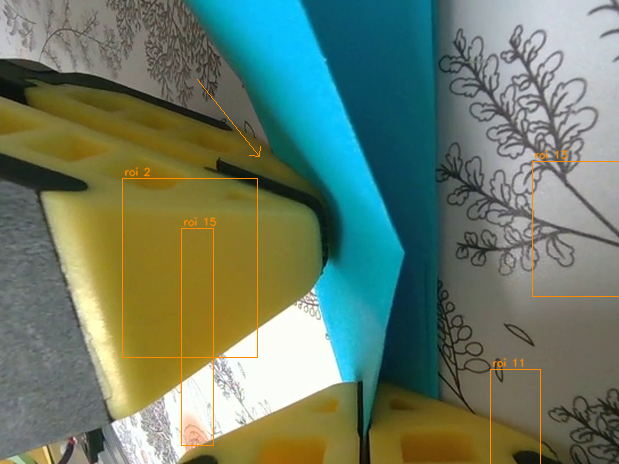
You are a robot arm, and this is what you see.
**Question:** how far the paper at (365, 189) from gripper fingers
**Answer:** approximately 48 millimeters

